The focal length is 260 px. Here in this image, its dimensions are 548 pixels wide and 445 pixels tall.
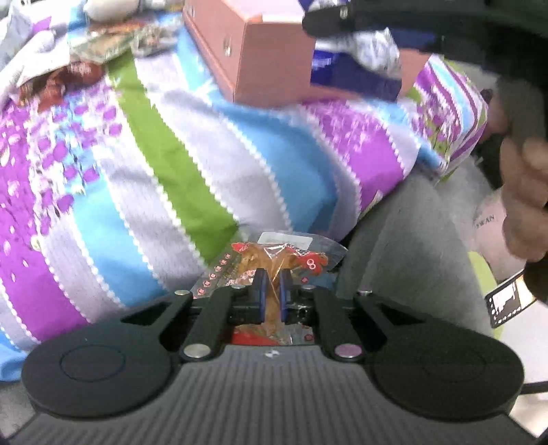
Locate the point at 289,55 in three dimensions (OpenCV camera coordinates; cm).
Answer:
(1.6, -16.2, 22.3)

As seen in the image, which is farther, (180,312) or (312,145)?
(312,145)

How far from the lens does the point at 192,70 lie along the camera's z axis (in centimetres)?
29.5

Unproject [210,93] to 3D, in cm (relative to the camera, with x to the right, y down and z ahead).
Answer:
(-7.5, -14.4, 27.2)

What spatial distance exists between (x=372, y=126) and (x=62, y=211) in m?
0.356

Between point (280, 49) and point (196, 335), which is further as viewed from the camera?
point (280, 49)

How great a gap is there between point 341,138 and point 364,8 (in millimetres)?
210

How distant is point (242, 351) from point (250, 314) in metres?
0.031

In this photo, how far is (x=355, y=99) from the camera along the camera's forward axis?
0.322 metres

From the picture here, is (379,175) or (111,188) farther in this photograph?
(379,175)

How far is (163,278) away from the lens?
0.634 feet

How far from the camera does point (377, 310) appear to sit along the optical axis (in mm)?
81

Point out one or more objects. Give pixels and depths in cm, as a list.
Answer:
- pink box (260, 58): 21.5 cm
- striped bedspread (212, 150): 24.3 cm

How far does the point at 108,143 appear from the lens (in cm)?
21.8

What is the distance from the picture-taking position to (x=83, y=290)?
0.165 metres

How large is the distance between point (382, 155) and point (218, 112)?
0.196m

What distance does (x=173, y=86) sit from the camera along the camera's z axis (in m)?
0.273

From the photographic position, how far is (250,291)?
10.6 centimetres
